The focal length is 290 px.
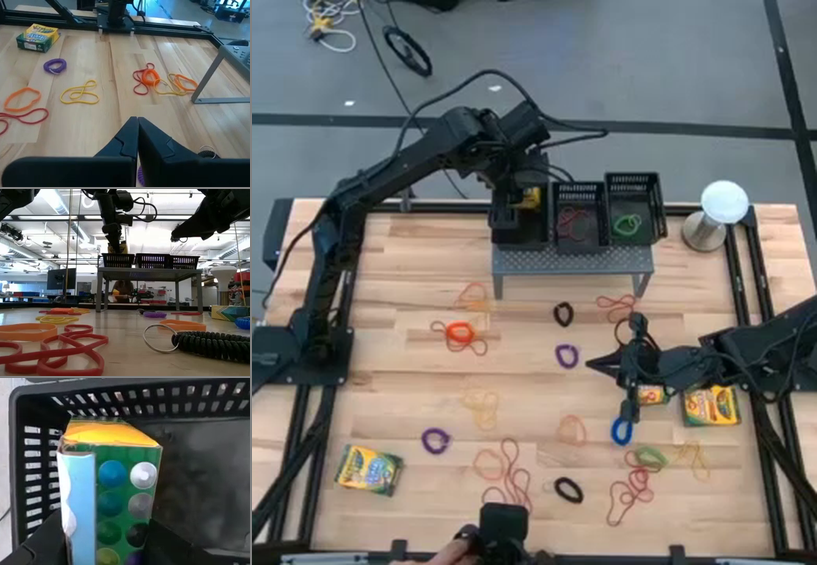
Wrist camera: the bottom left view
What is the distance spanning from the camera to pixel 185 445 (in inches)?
7.25

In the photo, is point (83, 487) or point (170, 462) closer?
point (83, 487)

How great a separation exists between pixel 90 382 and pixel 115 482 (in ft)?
0.264

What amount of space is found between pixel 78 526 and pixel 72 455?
0.019 meters

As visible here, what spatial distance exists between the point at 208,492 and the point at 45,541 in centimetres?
12.9

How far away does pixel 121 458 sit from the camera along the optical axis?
7.1cm

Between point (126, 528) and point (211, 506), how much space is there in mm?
118

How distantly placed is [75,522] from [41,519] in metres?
0.107

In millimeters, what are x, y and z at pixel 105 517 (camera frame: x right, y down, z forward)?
(-5, 12, 75)

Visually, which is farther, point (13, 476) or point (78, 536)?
point (13, 476)

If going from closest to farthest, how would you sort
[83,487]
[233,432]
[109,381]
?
[83,487], [109,381], [233,432]

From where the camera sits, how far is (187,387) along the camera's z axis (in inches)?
5.56

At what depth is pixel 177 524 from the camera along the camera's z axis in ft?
0.618

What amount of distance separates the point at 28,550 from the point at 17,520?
0.300 feet

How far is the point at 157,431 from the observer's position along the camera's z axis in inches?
7.37

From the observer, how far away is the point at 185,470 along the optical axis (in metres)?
0.186

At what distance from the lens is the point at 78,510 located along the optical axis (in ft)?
0.233

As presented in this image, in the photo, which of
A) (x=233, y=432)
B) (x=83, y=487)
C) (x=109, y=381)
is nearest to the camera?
(x=83, y=487)

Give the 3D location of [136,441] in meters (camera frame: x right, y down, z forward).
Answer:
(0.002, -0.007, 0.073)

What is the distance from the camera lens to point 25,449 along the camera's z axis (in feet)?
0.511

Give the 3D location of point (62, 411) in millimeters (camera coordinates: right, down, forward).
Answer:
(-37, -35, 168)

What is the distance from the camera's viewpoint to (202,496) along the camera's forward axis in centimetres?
18.5

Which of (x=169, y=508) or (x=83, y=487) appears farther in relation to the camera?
(x=169, y=508)
